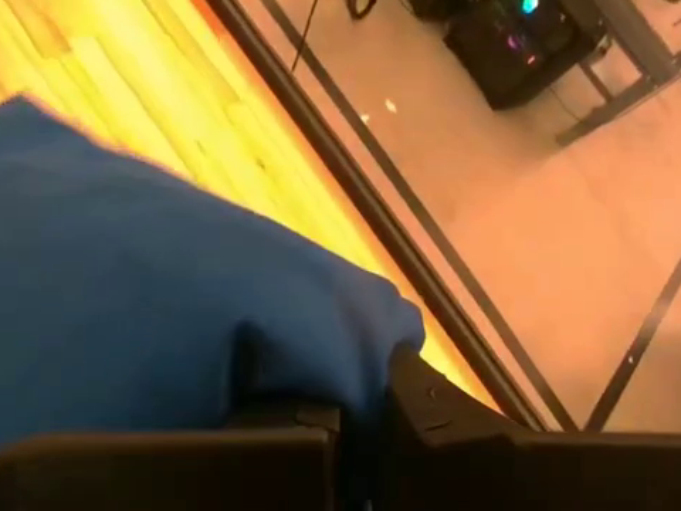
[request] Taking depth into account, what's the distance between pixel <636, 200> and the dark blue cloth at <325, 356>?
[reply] 292 centimetres
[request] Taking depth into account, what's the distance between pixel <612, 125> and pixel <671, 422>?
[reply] 168 centimetres
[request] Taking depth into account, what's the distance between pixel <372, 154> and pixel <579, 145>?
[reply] 134 centimetres
